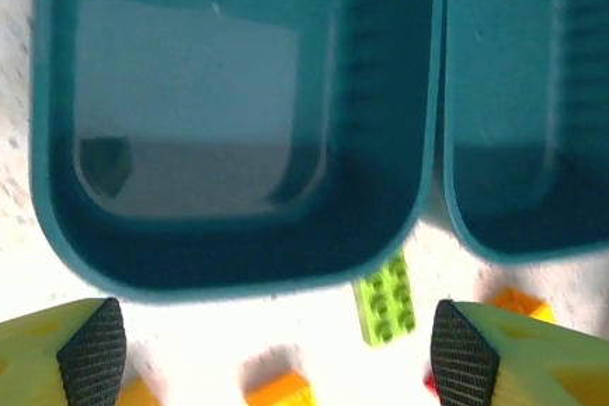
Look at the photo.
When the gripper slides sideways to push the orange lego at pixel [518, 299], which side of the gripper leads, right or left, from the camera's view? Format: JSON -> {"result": "right"}
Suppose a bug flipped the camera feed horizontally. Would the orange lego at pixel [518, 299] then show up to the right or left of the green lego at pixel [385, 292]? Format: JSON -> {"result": "left"}
